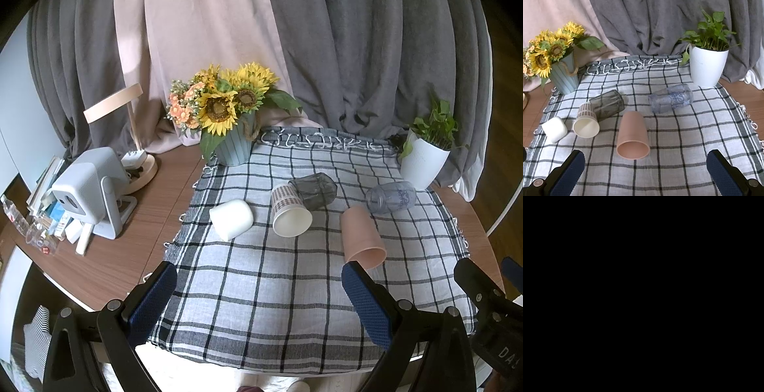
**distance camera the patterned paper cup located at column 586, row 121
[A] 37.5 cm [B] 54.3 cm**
A

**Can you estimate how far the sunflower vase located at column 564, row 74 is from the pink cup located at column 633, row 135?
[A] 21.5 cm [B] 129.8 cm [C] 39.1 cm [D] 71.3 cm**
C

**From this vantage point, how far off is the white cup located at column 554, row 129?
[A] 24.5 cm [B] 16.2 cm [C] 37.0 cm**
C

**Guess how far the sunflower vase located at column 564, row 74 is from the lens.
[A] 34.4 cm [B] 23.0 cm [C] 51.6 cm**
C

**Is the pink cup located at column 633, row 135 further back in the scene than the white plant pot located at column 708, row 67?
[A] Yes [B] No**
B

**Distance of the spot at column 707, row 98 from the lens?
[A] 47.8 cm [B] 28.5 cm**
A

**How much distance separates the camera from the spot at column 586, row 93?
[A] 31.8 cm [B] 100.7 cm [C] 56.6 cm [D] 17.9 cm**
C

